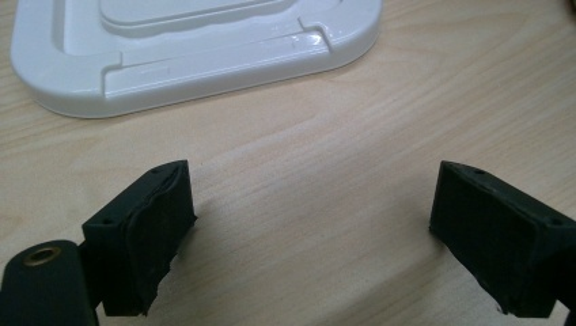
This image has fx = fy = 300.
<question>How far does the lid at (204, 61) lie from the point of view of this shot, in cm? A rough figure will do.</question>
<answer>12 cm.</answer>
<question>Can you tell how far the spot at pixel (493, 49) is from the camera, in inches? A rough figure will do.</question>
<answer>6 in.</answer>
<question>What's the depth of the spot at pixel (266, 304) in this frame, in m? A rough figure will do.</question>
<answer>0.09 m.</answer>
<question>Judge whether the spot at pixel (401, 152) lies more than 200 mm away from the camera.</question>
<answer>No.</answer>
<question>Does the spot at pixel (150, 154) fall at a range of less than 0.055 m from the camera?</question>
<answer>No.</answer>
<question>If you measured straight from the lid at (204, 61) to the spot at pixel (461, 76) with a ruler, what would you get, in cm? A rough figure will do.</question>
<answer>11 cm.</answer>
